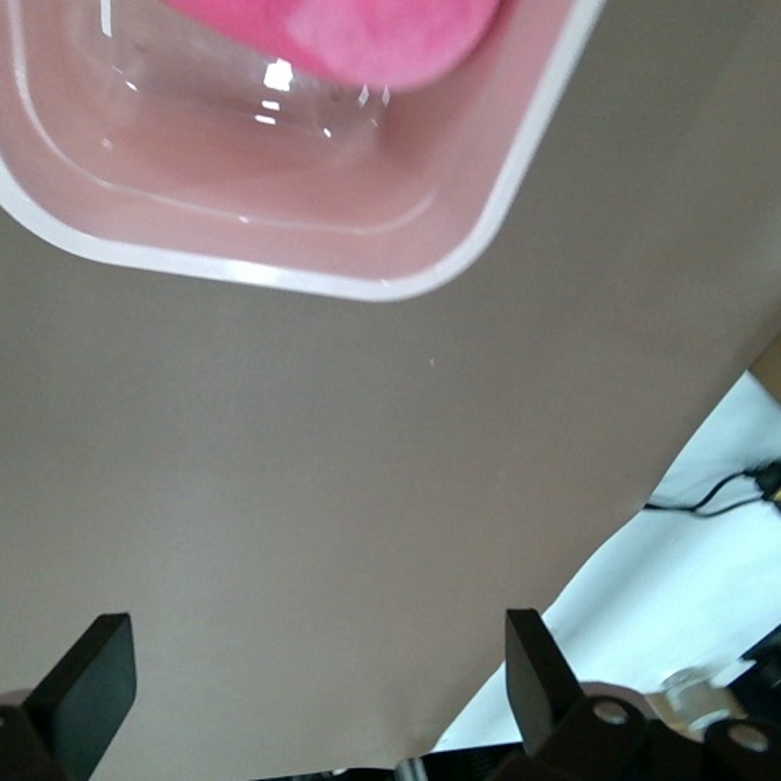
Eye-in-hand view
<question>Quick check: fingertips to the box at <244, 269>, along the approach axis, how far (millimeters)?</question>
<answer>143 mm or so.</answer>
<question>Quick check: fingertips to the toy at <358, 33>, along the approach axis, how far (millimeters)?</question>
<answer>170 mm or so.</answer>
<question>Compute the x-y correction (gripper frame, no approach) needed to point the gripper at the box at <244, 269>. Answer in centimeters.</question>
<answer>Move 4.2 cm left and 10.2 cm up.</answer>
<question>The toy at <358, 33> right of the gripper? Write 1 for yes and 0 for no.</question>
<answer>1</answer>
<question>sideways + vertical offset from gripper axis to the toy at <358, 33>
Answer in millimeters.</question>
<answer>Move 11 mm right and 219 mm up.</answer>
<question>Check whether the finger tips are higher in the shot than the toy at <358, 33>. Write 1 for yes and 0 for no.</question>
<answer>0.</answer>
